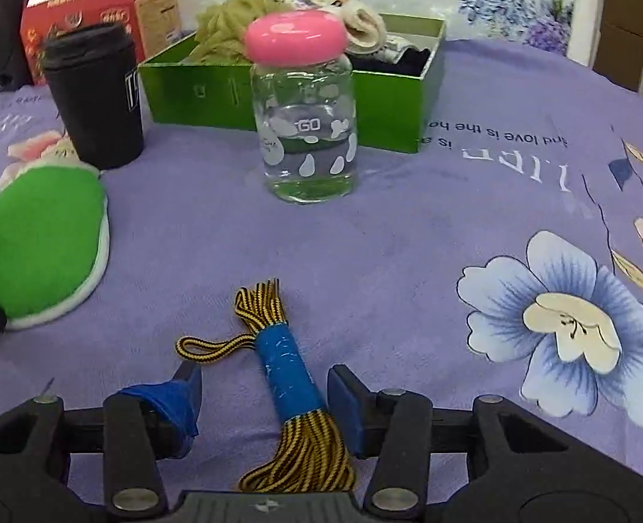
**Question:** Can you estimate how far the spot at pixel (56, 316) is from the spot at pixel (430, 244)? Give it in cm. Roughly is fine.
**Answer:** 22 centimeters

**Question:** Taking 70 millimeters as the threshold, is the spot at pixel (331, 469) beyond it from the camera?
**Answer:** yes

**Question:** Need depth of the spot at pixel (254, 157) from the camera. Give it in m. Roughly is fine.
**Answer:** 0.35 meters

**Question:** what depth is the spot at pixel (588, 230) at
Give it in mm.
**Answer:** 280 millimeters

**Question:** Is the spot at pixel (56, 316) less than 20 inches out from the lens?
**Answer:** yes

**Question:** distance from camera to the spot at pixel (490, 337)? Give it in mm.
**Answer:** 204 millimeters

